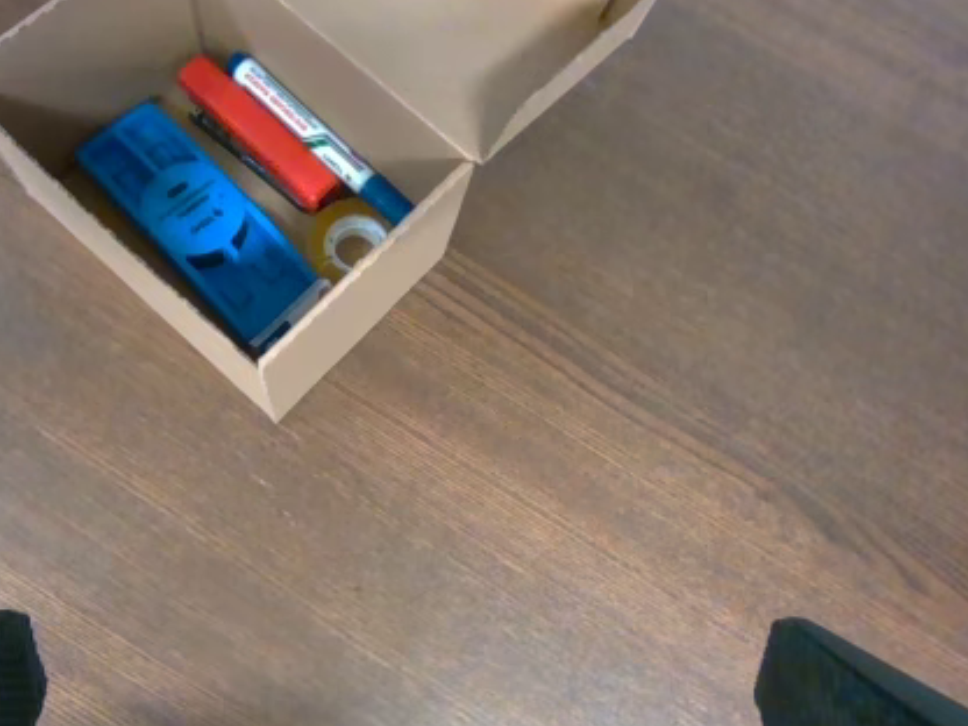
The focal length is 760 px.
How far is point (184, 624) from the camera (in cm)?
36.7
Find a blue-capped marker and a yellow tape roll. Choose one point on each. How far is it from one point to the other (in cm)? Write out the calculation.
Blue-capped marker: pixel (366, 180), depth ≈ 39.9 cm
Yellow tape roll: pixel (350, 231), depth ≈ 41.9 cm
Gap across the image ≈ 2.5 cm
Depth gap = 41.9 - 39.9 = 2.0 cm
Straight-line distance = √(gap across the image² + depth gap²) = √(2.5² + 2.0²) = 3.2 cm
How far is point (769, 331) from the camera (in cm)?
43.9
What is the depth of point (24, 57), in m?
0.338
